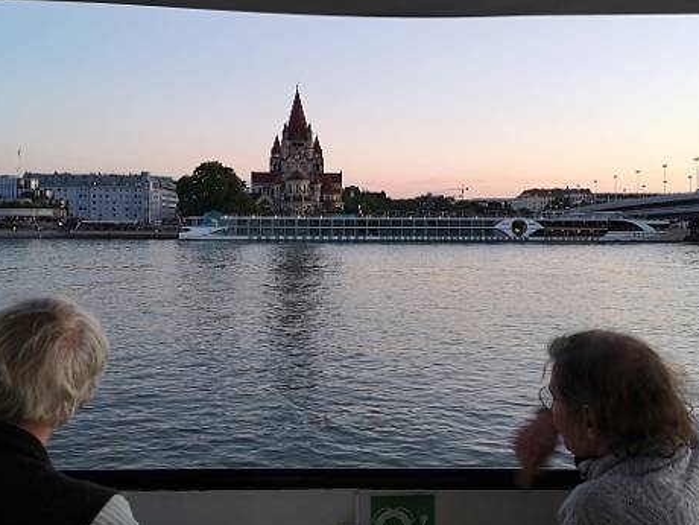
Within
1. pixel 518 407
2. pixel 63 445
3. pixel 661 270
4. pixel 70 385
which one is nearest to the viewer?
pixel 70 385

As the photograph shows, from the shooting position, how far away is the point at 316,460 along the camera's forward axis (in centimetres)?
559

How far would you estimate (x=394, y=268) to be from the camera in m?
22.7

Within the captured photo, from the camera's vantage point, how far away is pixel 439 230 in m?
36.0

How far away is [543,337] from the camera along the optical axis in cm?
1134

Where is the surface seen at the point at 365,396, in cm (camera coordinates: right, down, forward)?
(16, 134, 767)

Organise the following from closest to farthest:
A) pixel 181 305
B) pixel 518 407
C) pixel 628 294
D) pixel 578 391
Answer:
pixel 578 391 → pixel 518 407 → pixel 181 305 → pixel 628 294

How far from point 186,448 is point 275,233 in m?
30.1

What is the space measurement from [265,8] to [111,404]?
603 cm

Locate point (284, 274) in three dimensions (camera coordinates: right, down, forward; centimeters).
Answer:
(-173, 33, 2056)

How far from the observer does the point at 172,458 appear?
5473 mm

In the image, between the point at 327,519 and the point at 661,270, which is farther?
the point at 661,270

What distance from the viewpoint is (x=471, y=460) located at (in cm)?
538

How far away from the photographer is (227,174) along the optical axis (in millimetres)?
45387

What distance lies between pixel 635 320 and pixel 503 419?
762cm

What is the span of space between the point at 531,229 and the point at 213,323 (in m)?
25.5

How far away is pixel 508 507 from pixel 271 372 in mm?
8156

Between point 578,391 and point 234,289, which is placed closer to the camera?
point 578,391

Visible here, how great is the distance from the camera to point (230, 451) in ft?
19.1

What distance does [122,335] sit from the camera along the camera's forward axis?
1098cm

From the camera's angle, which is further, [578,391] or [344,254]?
[344,254]

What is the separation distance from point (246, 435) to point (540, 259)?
2195cm

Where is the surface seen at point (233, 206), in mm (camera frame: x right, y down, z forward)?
(-6756, -3260, 44790)
